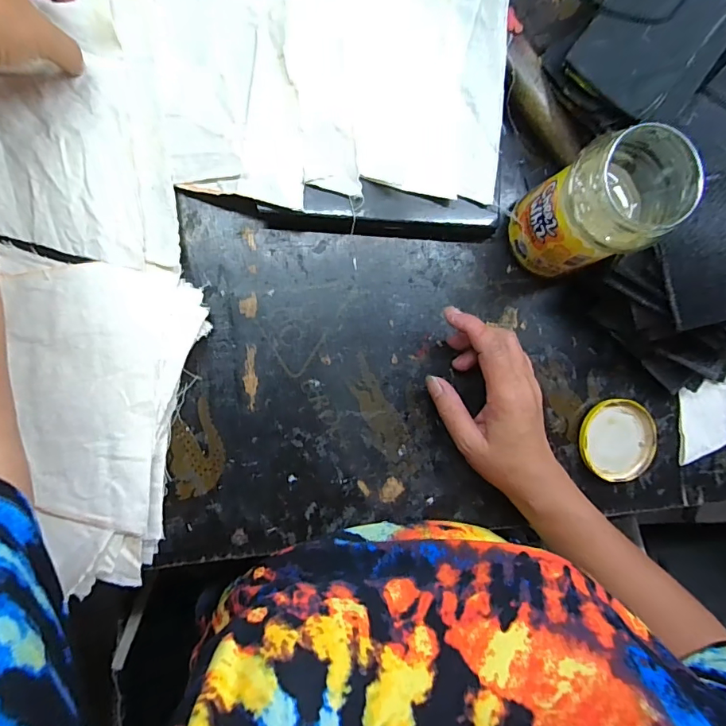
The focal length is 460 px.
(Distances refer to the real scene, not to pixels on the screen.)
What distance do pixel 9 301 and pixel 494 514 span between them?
0.41 meters

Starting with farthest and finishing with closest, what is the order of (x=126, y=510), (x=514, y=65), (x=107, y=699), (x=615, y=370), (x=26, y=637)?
(x=107, y=699)
(x=615, y=370)
(x=514, y=65)
(x=126, y=510)
(x=26, y=637)

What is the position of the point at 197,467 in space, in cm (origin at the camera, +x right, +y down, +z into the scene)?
(-13.1, 8.3, 36.4)

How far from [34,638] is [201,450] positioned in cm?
19.9

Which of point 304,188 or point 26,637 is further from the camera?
point 304,188

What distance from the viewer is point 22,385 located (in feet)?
1.07

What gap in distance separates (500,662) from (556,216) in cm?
28.2

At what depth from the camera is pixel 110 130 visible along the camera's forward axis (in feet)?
1.16

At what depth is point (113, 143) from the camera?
1.160ft

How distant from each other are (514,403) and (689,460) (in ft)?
0.71

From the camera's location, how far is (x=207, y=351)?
368mm

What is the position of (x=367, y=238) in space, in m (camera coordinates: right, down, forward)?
(0.004, -0.105, 0.385)

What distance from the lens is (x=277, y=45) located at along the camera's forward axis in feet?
1.14

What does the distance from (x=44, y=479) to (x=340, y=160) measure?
31.7 centimetres

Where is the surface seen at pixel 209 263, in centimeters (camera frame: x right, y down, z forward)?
(-12.3, -8.0, 36.9)

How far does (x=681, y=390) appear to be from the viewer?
0.42 metres

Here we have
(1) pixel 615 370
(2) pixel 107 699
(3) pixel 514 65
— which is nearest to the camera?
(3) pixel 514 65

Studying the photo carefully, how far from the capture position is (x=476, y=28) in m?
0.36

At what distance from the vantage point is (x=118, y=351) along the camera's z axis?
34.1 cm

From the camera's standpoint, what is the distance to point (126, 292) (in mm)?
348

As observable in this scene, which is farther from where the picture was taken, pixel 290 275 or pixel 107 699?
pixel 107 699

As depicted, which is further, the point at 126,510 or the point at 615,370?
the point at 615,370

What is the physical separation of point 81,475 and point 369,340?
0.24 m
